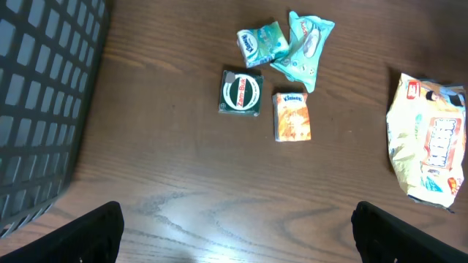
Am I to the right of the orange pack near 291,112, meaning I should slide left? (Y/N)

N

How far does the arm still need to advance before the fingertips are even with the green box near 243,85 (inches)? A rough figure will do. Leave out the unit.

11

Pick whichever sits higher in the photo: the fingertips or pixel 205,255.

the fingertips

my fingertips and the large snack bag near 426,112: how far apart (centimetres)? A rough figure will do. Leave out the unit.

42

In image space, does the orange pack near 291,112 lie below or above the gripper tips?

above

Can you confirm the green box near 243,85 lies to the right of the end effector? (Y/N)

Y

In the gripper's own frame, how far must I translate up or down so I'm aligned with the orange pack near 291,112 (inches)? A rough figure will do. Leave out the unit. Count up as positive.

-2

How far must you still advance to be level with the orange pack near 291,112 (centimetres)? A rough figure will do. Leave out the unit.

26

